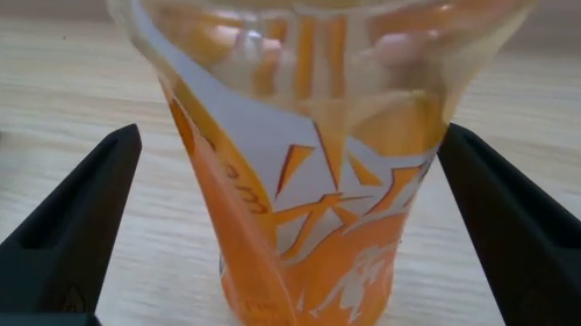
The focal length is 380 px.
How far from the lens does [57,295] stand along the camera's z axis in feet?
0.235

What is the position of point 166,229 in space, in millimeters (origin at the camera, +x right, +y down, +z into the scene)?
(-66, 35, 199)

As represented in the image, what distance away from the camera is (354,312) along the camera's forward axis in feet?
0.423

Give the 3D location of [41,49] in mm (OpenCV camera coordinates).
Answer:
(-209, -96, 302)

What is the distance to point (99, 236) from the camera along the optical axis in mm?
91

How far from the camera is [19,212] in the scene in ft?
0.681

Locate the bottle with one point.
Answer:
(310,163)

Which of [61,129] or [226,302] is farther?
[61,129]

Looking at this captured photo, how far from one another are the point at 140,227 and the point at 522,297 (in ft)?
0.564

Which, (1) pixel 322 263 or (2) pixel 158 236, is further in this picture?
(2) pixel 158 236

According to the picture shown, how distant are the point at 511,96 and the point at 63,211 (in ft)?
0.844

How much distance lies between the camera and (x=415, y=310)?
0.573 feet

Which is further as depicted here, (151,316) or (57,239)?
(151,316)

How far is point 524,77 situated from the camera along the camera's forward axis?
25.9 cm

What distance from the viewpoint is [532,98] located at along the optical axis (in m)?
0.248

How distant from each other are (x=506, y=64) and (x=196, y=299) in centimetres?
24.6

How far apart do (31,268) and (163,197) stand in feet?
0.465

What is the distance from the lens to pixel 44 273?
70 millimetres
